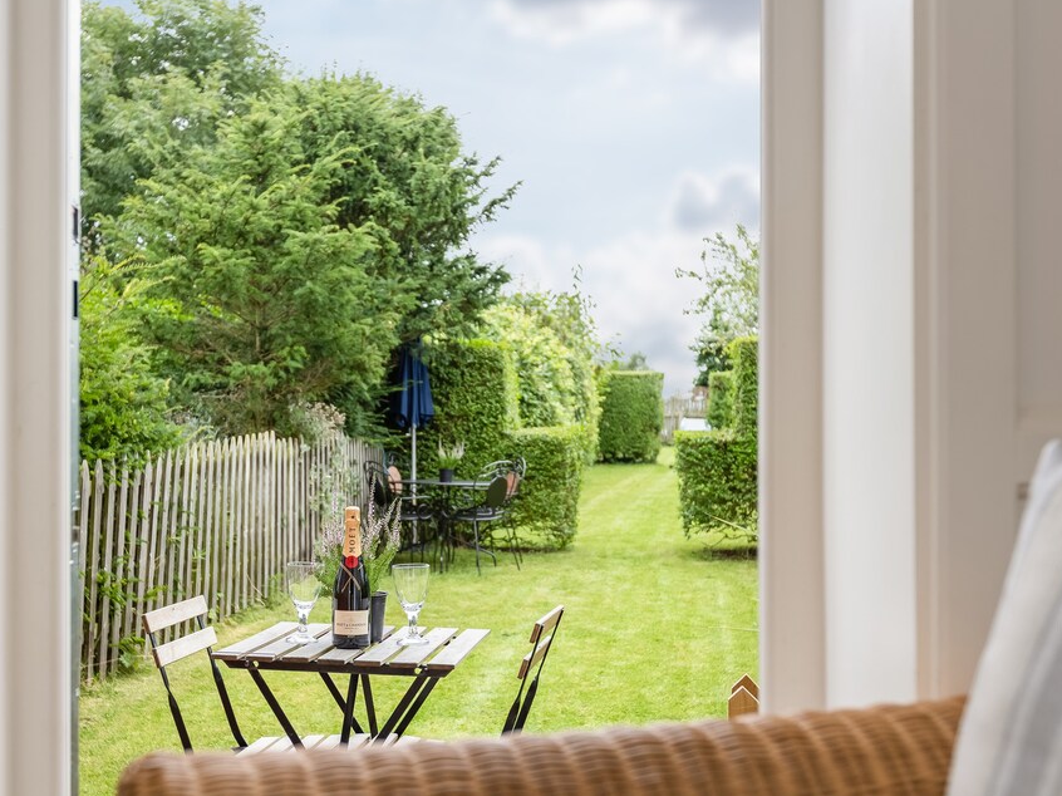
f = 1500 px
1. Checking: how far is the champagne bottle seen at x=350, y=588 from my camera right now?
129.9 in
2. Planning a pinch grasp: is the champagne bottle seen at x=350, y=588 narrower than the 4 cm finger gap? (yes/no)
no
